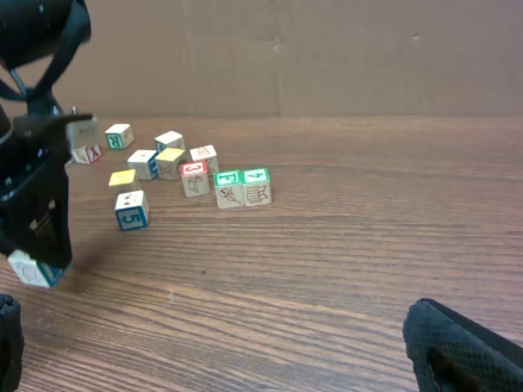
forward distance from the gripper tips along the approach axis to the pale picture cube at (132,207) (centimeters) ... 29
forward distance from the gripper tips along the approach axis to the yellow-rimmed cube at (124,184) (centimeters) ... 34
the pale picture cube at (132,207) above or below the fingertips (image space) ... above
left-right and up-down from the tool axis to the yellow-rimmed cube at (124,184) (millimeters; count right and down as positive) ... -119, 128
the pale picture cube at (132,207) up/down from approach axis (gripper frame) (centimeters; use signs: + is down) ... 13
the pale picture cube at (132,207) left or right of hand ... left
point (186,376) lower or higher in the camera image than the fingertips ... lower
